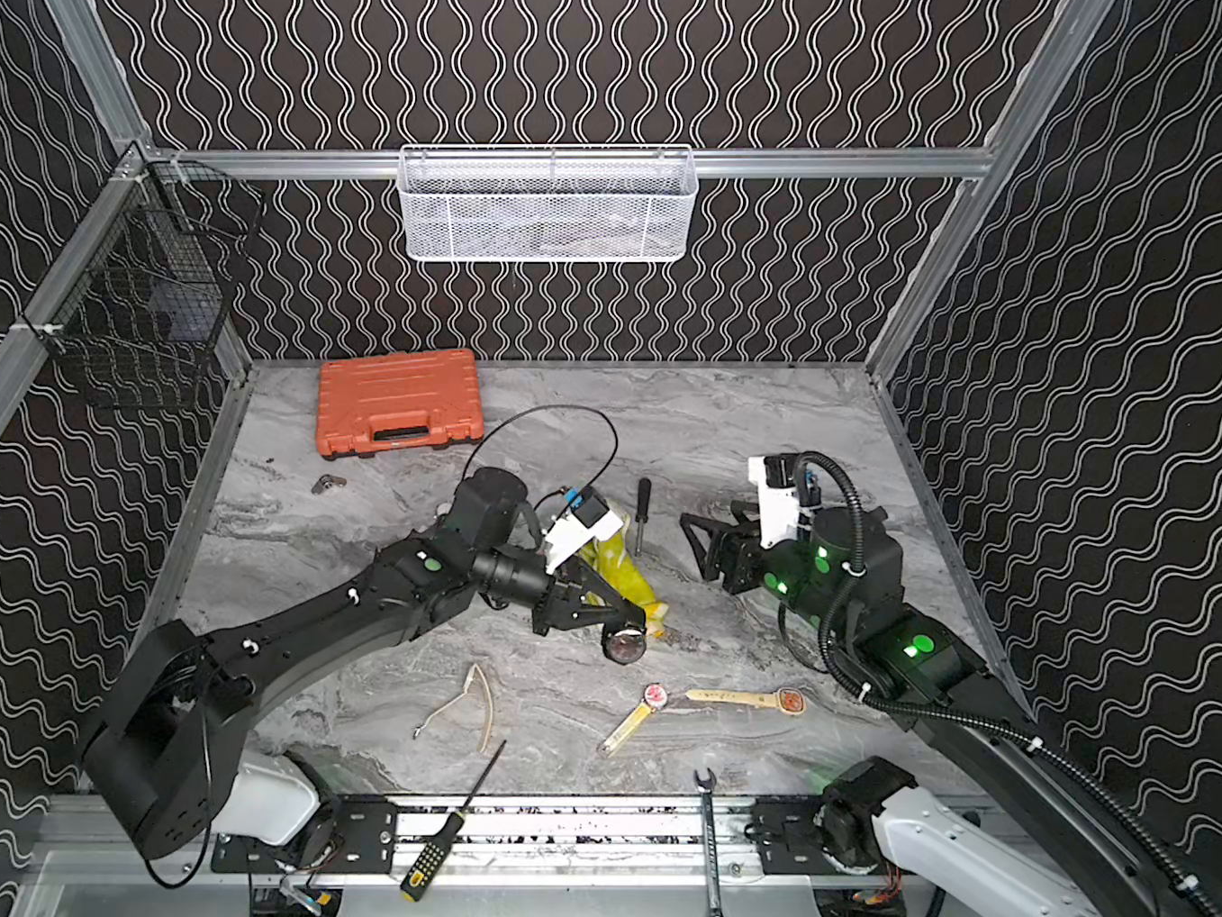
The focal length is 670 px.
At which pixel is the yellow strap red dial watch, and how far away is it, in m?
(655, 696), 0.857 m
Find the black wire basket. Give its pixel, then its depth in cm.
(136, 313), 96.0 cm
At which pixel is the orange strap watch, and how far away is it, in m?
(795, 703), 0.845 m
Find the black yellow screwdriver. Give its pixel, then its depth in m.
(427, 867), 0.722 m
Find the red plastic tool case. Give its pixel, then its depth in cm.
(429, 400), 112.7 cm
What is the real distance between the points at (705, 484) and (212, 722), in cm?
82.7
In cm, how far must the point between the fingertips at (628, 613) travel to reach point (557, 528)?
12.7
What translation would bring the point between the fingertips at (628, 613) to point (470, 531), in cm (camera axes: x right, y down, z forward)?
-16.1, -10.0, -8.3
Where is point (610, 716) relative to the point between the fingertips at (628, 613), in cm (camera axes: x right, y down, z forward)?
-0.2, 16.4, 13.1
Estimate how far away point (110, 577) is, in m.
0.896
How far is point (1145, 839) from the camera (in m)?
0.435
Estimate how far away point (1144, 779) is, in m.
0.717
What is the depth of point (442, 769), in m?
0.810
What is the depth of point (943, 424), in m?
1.085
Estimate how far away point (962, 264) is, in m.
1.053
